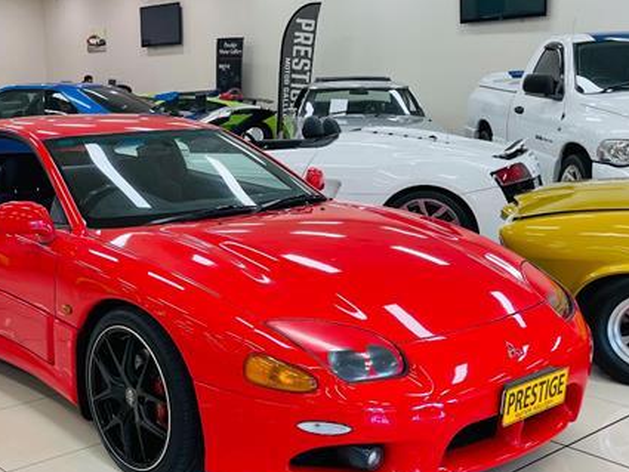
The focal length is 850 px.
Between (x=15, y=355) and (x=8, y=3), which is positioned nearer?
(x=15, y=355)

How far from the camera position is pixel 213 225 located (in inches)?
116

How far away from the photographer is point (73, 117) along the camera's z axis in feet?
12.2

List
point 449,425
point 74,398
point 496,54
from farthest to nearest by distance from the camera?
point 496,54
point 74,398
point 449,425

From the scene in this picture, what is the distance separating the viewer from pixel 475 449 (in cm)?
246

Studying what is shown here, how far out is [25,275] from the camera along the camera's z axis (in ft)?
9.91

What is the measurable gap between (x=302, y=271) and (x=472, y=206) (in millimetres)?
2687

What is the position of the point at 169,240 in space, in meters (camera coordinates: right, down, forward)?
(-0.48, 0.01, 2.75)

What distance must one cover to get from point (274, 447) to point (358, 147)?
3.35 m

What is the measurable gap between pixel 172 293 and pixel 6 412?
122 cm

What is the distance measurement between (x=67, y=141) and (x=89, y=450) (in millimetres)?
1203

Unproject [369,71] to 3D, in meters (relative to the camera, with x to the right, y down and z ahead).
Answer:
(0.92, -2.83, 14.83)

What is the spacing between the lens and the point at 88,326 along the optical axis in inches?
110

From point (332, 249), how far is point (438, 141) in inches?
116

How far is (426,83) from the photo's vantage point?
1404 centimetres

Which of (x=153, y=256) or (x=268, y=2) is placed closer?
(x=153, y=256)

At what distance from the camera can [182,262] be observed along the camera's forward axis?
259cm

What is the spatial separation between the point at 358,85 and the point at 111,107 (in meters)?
2.64

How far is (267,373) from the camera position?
2277 millimetres

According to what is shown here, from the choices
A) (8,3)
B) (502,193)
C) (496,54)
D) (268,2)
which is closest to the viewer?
(502,193)

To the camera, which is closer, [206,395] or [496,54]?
[206,395]

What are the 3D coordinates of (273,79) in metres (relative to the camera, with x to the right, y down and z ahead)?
(-0.82, -3.03, 16.43)

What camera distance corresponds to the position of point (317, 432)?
225 cm
